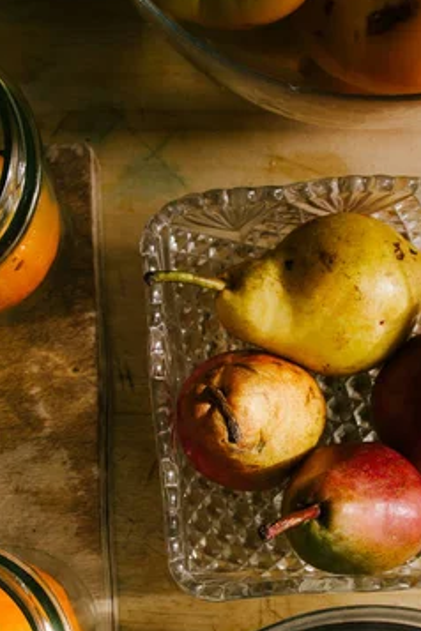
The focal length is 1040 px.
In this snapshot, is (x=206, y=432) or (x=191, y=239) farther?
(x=191, y=239)

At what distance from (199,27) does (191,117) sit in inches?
4.8

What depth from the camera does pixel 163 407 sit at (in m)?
0.64

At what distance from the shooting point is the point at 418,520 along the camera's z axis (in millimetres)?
566

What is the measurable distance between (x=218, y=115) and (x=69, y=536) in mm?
297

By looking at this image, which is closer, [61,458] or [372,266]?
[372,266]

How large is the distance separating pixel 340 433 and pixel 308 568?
9 cm

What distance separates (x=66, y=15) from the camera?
2.34 feet

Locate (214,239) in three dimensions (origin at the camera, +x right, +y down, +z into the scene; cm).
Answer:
(0, -5, 68)

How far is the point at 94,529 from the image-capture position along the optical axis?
0.68 meters

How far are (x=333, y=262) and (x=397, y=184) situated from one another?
0.11 m

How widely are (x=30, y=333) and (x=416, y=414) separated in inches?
10.4

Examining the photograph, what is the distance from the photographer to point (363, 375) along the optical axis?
658 millimetres

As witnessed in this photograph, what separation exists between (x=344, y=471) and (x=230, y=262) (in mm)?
189

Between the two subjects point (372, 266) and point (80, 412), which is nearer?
point (372, 266)

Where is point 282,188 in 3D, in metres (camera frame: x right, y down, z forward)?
(0.05, -0.08, 0.66)

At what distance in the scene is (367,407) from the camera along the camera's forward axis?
25.9 inches

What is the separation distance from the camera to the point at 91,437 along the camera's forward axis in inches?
26.8

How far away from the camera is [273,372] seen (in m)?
0.57

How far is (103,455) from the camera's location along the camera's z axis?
2.24 feet

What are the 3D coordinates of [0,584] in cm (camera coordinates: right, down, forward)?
(-11, 14, 56)
